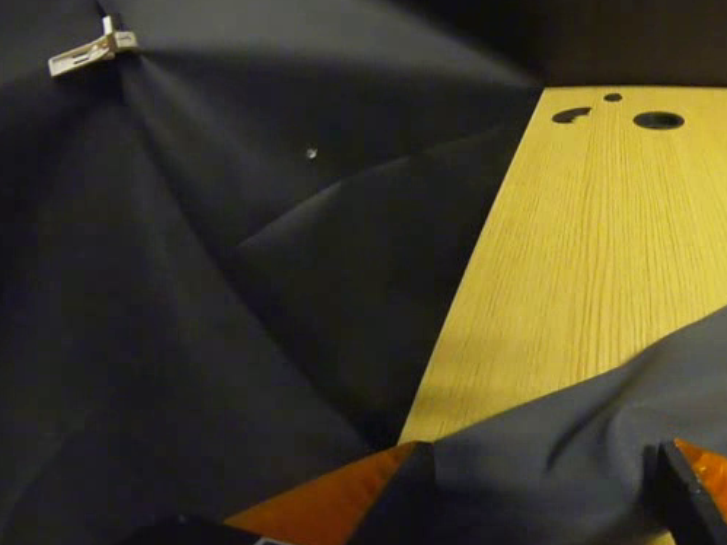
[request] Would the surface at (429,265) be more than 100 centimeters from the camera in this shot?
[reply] no
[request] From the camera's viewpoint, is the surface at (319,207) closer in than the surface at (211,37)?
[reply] no
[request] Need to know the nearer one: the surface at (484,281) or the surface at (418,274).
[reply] surface at (484,281)
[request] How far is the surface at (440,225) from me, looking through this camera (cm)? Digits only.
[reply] 58.8
